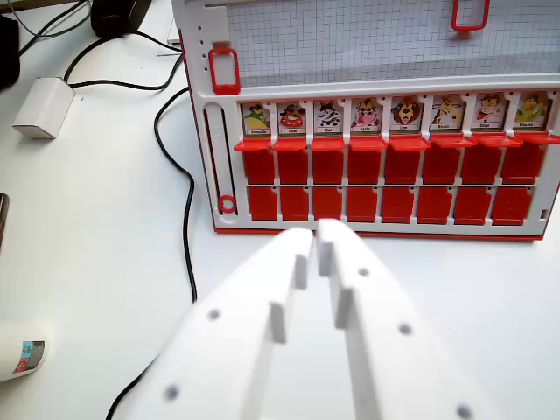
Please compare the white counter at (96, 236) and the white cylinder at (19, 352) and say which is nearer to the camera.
The white cylinder
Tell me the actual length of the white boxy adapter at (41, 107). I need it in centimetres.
9.1 centimetres
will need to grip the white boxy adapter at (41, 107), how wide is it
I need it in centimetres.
5.9 centimetres
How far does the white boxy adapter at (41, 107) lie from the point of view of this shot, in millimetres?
397 millimetres
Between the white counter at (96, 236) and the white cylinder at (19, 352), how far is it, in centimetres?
12.0 centimetres
